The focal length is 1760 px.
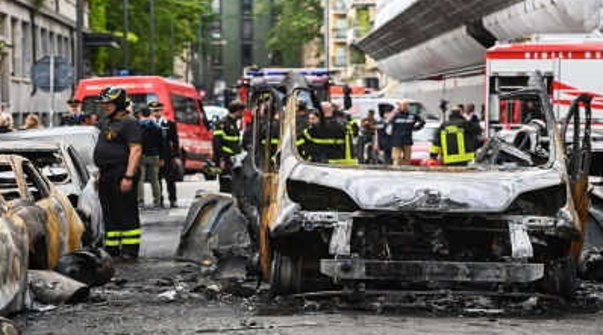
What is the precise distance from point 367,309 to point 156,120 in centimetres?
1356

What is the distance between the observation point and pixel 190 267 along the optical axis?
1605cm

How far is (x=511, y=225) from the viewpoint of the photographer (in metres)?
12.0

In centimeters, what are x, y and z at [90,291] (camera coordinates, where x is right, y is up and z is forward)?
(-160, -94, 1335)

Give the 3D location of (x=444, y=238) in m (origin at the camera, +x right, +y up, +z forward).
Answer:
(1.01, -0.50, 12.46)

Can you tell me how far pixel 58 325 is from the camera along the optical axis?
37.8 ft

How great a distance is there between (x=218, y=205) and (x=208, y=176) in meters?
10.9

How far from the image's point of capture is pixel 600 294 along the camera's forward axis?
45.2 ft

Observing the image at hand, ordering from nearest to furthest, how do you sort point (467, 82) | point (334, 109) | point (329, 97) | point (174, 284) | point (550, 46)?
point (174, 284), point (334, 109), point (550, 46), point (329, 97), point (467, 82)

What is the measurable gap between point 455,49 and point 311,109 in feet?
136

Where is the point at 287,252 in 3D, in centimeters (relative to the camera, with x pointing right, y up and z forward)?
(-10, -60, 1251)

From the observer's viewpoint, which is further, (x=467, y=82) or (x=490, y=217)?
(x=467, y=82)

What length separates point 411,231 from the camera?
40.4 feet

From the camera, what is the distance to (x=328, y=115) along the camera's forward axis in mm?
22026

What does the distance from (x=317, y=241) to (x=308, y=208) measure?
0.99 ft

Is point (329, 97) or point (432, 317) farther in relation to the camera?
point (329, 97)

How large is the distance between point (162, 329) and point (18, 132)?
1019 centimetres

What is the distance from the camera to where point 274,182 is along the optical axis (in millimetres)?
12903

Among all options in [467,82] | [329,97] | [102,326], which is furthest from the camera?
[467,82]

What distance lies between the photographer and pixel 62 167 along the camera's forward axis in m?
16.9

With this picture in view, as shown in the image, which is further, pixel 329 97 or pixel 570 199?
pixel 329 97

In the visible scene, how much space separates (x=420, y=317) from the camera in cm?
1170

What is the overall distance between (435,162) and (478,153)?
12.4 metres
